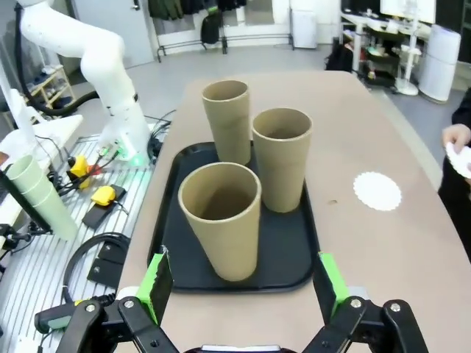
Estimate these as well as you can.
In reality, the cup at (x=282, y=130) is 69 millimeters wide.
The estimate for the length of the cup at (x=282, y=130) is 169 millimeters.
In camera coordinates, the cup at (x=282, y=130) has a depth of 406 millimeters.
